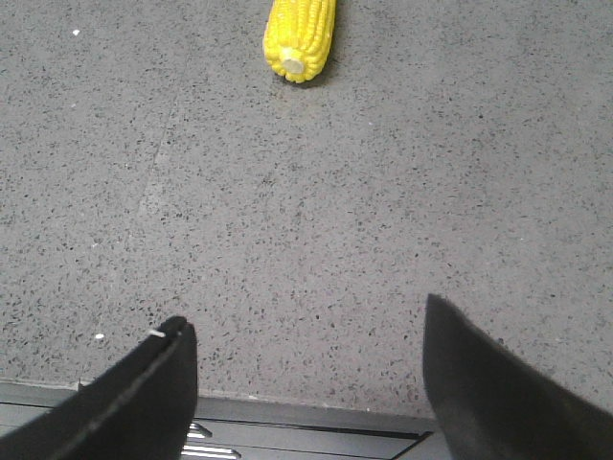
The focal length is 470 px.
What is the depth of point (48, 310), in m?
0.28
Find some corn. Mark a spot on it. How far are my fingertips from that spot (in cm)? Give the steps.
Where the fingertips would meet: pixel (315, 348), depth ≈ 11.7 cm
Corn: pixel (297, 42), depth ≈ 34.9 cm
Ahead = object depth − fingertip depth = 34.9 − 11.7 = 23.2 cm
Right of the fingertips ≈ -0.7 cm
Down from the fingertips ≈ -16.2 cm
Total distance = √(ahead² + right² + down²) = √(23.2² + (-0.7)² + (-16.2)²) = 28.3 cm
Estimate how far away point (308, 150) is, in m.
0.35
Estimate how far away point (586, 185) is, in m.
0.32
